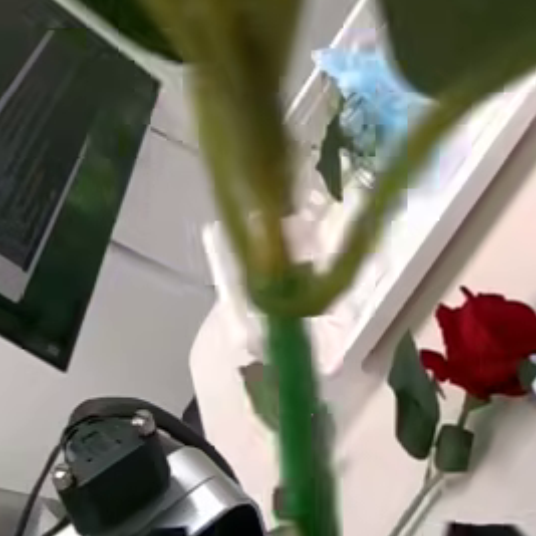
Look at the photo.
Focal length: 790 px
Which image half, right or left, should the arm drop a lid in so it shares a side with the serrated leaf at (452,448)?
right
Which of the red flower at (482,346) or the serrated leaf leaves more empty space between itself and the top of the image?
the serrated leaf
When handing tools across in bottom-to-top image order, which of the red flower at (482,346) or the serrated leaf passes over last?
the red flower
